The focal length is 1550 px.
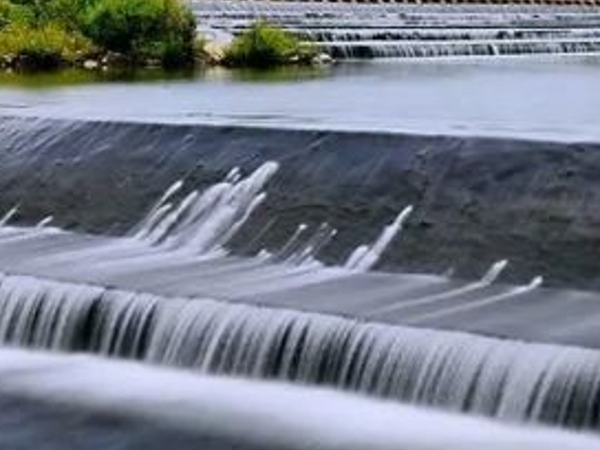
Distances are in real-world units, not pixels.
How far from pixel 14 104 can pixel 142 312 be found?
7.74 meters

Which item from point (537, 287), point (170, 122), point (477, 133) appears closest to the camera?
point (537, 287)

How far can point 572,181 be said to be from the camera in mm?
7940

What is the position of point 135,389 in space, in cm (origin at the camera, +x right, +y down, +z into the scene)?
(-72, 73, 699)

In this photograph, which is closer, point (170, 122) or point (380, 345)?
point (380, 345)

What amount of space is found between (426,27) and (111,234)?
16.9 metres

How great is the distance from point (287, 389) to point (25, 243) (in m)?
3.05

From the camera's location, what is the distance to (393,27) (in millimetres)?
25432

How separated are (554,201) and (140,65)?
1390 cm

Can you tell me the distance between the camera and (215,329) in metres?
7.26

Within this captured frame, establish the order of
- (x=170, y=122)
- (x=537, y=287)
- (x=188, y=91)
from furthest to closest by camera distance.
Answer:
(x=188, y=91)
(x=170, y=122)
(x=537, y=287)

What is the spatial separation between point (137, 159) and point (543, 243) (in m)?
3.25

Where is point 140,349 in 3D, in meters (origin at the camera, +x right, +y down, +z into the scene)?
(-0.75, 0.59, 7.47)

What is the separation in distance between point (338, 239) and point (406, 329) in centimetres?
178

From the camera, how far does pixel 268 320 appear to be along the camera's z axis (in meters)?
7.13

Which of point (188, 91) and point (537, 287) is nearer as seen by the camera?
point (537, 287)

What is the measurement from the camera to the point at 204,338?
7271 mm

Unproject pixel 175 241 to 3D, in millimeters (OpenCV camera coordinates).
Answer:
(-723, 95, 9170)

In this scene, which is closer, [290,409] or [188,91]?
[290,409]

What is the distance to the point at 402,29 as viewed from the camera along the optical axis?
81.4ft

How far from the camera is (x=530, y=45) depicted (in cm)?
2303

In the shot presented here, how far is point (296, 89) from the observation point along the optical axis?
1683cm

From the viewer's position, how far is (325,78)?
727 inches
